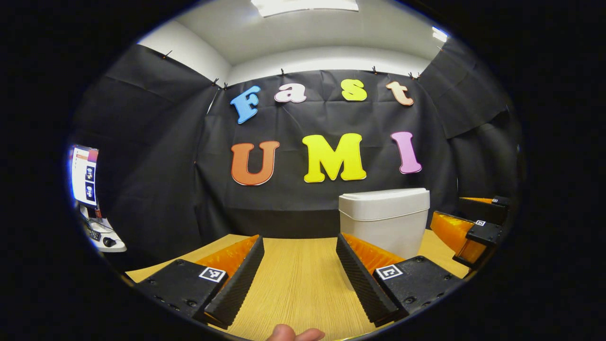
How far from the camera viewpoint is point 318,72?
95.4 cm

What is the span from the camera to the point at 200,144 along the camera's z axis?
2.697 ft

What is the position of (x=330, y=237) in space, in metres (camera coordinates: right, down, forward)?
(0.151, 0.395, 0.716)

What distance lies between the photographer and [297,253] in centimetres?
54.0

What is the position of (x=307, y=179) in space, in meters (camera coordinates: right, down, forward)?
(0.034, 0.048, 0.852)

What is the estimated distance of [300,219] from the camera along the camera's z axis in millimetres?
793

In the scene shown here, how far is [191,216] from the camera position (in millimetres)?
702

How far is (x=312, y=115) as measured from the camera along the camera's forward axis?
92.1cm

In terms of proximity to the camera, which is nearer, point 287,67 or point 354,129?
point 354,129

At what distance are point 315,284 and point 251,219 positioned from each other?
23.65 inches

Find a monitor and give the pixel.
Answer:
(84,174)

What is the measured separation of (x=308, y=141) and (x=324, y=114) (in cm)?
24.0

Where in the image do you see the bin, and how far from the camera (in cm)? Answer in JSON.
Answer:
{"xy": [385, 222], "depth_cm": 24.5}

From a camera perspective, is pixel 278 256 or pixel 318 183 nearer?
pixel 278 256

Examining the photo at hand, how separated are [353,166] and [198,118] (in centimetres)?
108.3

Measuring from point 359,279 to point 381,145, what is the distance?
0.930 meters

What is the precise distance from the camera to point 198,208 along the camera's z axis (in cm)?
75.6

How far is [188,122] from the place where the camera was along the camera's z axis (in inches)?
28.63
